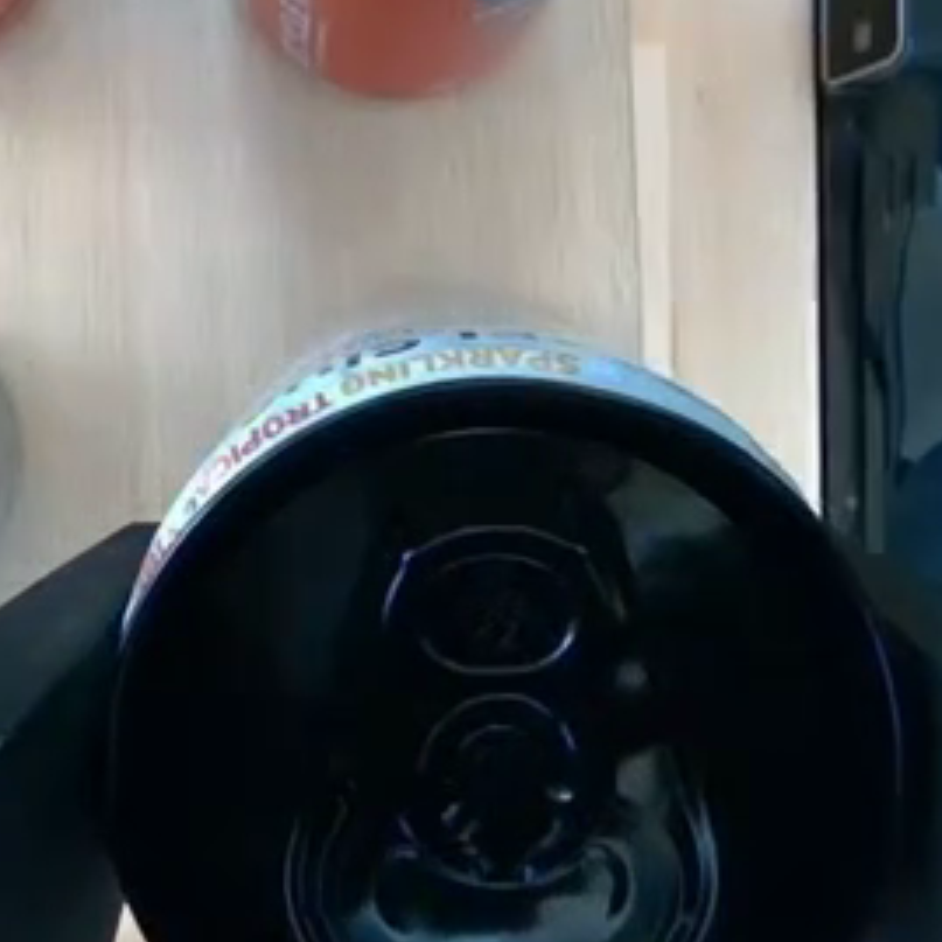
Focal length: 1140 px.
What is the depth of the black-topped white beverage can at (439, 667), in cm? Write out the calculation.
True size ≈ 5.3 cm
Endpoints: (124, 667), (884, 667)
Apparent size = 884 - 124 = 760 px
Distance = focal length × true size / apparent size = 1140 × 5.3 / 760 = 8.0 cm
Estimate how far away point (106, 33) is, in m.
0.23
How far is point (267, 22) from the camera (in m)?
0.21
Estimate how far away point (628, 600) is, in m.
0.08
